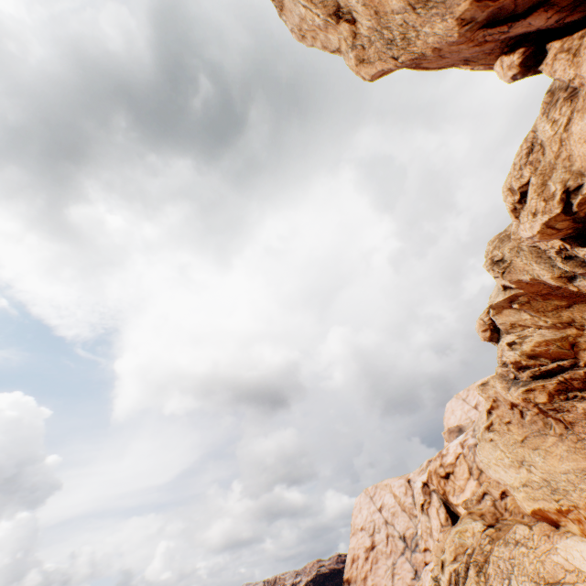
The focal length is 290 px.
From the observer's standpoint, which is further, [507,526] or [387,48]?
[507,526]

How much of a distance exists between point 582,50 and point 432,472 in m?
67.1

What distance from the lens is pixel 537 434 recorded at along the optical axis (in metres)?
32.8

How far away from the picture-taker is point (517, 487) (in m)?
34.9

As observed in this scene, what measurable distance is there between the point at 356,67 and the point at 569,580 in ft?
158

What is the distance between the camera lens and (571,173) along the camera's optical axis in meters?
12.1

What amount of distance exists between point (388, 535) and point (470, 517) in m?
44.2

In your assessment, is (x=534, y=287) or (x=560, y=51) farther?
(x=534, y=287)

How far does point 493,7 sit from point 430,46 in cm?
342

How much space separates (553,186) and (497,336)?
23.7 meters

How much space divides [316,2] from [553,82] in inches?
503

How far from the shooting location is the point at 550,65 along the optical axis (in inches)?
483

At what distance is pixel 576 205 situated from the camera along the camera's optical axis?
11969mm

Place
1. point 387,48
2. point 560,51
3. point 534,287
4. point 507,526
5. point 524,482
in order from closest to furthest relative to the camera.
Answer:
point 560,51 < point 387,48 < point 534,287 < point 524,482 < point 507,526

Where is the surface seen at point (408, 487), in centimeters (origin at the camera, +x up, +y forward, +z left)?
(-5022, 7562, -2990)

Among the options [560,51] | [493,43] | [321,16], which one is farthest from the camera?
[321,16]

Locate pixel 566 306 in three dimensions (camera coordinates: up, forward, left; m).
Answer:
(-1.02, 22.45, -20.94)

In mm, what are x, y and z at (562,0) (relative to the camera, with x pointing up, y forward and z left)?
(9875, 9891, -9102)

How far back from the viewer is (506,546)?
112 ft

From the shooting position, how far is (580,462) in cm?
2792

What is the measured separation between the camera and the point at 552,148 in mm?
12992

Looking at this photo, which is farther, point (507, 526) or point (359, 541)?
point (359, 541)

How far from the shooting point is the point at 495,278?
25547 millimetres
